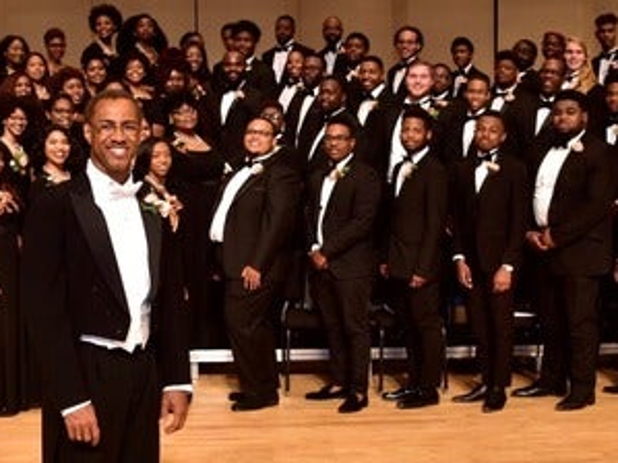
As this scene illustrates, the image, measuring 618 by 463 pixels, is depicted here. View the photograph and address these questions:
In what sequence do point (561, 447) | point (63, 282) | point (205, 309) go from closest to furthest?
point (63, 282), point (561, 447), point (205, 309)

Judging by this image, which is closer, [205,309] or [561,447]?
[561,447]

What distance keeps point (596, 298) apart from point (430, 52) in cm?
545

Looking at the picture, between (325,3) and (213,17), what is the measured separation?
1042 millimetres

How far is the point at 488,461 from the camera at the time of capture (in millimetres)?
6174

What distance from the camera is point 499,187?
7305 millimetres

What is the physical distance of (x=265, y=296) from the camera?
734 centimetres

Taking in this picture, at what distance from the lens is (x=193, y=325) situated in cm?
818

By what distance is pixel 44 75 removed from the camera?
8521 millimetres

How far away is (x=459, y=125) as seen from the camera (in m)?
8.40

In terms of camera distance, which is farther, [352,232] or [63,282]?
[352,232]

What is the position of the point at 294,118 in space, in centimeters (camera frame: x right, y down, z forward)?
(-10, -75, 916)

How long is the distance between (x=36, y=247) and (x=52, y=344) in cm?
27

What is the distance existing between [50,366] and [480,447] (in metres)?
3.18

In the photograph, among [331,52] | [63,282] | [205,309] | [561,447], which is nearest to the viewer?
[63,282]

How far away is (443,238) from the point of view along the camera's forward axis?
7718 millimetres

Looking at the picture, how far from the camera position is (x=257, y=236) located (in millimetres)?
7344

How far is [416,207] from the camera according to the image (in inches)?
290

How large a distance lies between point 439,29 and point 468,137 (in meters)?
4.28

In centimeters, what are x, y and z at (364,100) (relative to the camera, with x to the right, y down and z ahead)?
(36, -85, 892)

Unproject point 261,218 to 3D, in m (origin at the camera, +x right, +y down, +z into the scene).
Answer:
(-0.26, -0.07, 7.34)

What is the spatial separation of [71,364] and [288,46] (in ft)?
23.0

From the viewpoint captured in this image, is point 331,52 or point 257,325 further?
point 331,52
